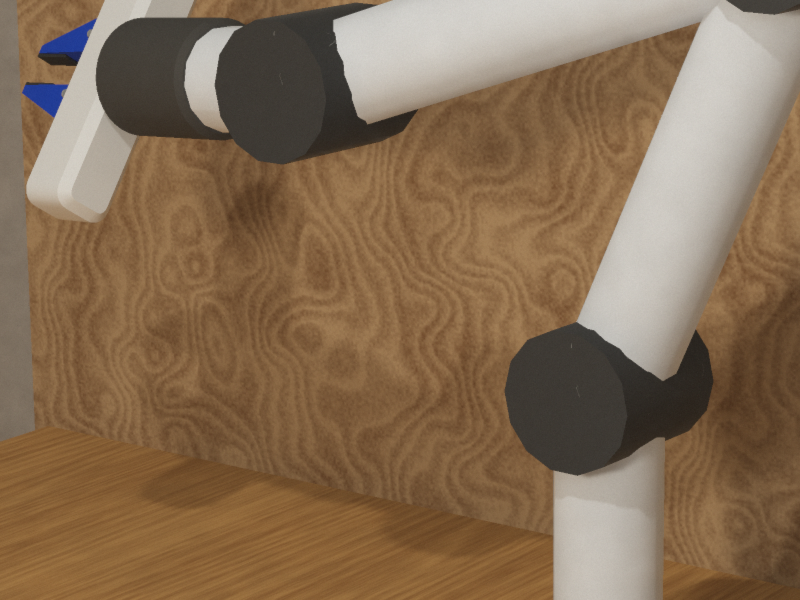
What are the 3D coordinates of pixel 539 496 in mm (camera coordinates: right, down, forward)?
(78, 109, 1527)

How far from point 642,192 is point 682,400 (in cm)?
10.6

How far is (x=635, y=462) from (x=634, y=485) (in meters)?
0.01

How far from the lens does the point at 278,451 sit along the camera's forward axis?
1.64 m

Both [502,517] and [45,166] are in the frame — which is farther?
[502,517]

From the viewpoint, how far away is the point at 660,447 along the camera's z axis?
1240 millimetres

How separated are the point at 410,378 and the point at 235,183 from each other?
0.529ft

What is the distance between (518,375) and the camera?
1231 mm

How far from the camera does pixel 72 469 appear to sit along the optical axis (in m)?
1.66

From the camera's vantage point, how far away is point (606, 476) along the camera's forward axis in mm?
1229

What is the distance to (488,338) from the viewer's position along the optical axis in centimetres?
152.7

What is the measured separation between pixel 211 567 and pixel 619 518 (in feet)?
1.05

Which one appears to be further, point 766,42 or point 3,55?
point 3,55

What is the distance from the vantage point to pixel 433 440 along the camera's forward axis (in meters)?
1.56

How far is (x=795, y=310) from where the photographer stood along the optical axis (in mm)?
1406

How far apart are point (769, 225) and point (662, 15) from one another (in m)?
0.27

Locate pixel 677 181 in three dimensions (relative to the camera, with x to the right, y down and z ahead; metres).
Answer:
(0.118, -0.051, 1.171)

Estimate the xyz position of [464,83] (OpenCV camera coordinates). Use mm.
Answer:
(28, -95, 1210)

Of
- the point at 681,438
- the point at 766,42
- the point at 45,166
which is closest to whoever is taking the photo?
the point at 766,42

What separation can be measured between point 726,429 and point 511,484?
147mm

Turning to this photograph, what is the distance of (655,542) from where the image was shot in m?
1.25

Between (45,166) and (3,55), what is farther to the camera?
(3,55)

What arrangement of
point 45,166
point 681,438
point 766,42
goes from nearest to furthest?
1. point 766,42
2. point 45,166
3. point 681,438
